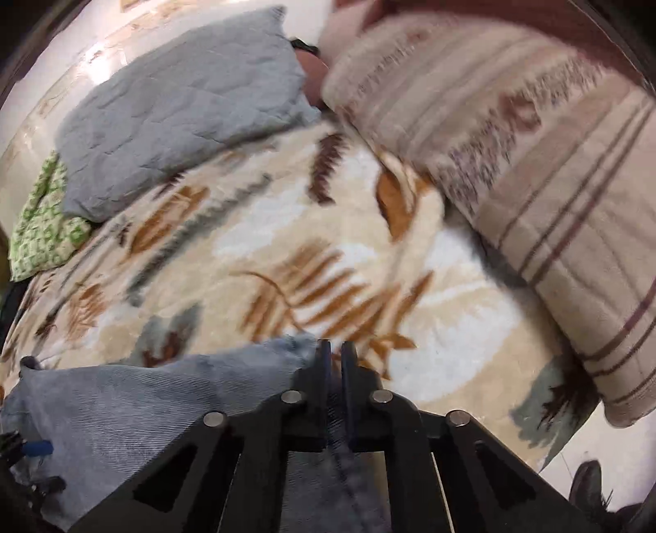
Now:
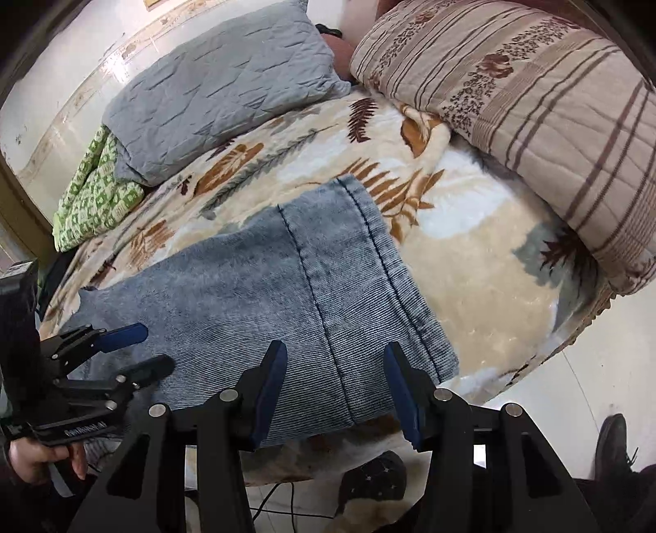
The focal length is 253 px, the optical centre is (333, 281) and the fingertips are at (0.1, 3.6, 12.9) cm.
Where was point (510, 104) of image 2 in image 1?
[540, 180]
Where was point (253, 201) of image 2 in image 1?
[184, 287]
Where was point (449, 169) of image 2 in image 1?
[440, 270]
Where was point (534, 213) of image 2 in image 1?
[545, 345]
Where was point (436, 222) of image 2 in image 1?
[417, 374]
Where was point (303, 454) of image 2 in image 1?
out of view
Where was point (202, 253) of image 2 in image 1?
[118, 383]
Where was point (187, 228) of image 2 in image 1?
[112, 315]
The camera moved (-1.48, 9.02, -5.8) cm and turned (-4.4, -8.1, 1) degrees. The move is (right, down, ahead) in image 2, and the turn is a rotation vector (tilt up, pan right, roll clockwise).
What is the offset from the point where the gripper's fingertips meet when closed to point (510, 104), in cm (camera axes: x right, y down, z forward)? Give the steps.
In image 1: (540, 180)
Lens distortion: too large to triangulate
Estimated depth ≈ 15.2 cm
Right of the camera ≈ 17.2 cm
Down from the camera ≈ -17.1 cm
From the fingertips = (right, down, depth) - fingertips = (17.2, -17.1, 15.2) - (0.1, 3.6, 12.9) = (17.1, -20.7, 2.3) cm
Between the fingers? no
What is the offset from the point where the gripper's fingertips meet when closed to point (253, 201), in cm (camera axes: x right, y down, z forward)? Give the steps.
In image 1: (184, 287)
Lens distortion: too large to triangulate
Estimated depth ≈ 29.3 cm
Right of the camera ≈ -9.9 cm
Down from the camera ≈ -10.0 cm
From the fingertips = (right, down, depth) - fingertips = (-9.9, -10.0, 29.3) - (0.1, 3.6, 12.9) = (-10.0, -13.6, 16.4) cm
Between the fingers? no
